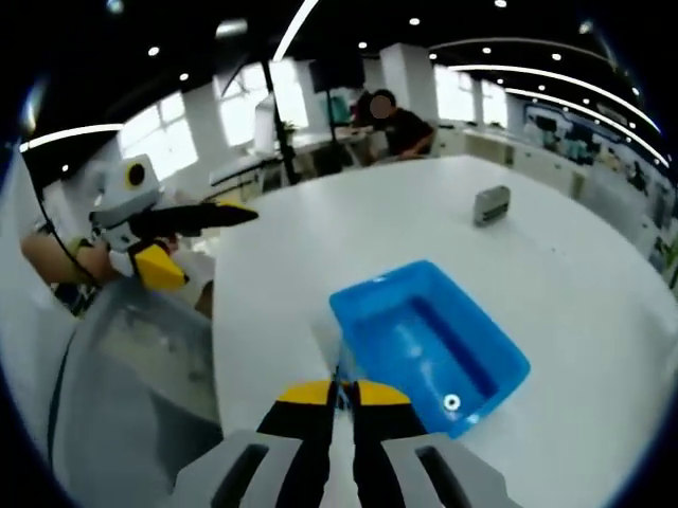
Prompt: Determine whether the spot at pixel x=297, y=238 or the spot at pixel x=273, y=152 is closer to the camera.
(A) the spot at pixel x=273, y=152
(B) the spot at pixel x=297, y=238
Response: B

Prompt: What's the distance from my viewpoint to the spot at pixel x=528, y=242?
(A) 6.1 inches
(B) 26.3 inches
(C) 54.7 inches
(D) 12.6 inches
Response: D

Prompt: The spot at pixel x=528, y=242 to the spot at pixel x=371, y=170, how far?
(A) 22.5 inches
(B) 44.5 inches
Response: A

